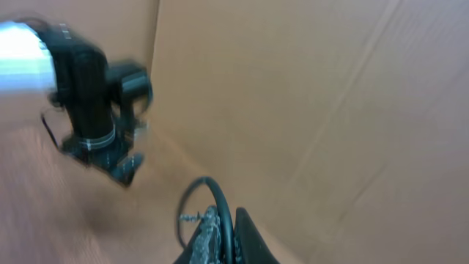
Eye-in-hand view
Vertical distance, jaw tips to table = 19.1 inches
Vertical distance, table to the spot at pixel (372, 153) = 13.7 inches
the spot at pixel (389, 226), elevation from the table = 9.0 inches
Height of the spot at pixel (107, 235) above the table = 0.0 inches
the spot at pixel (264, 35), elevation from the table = 18.4 inches
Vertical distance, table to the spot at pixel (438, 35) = 22.2 inches
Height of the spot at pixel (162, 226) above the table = 0.0 inches
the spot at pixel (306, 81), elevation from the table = 16.3 inches
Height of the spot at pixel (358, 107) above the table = 16.3 inches
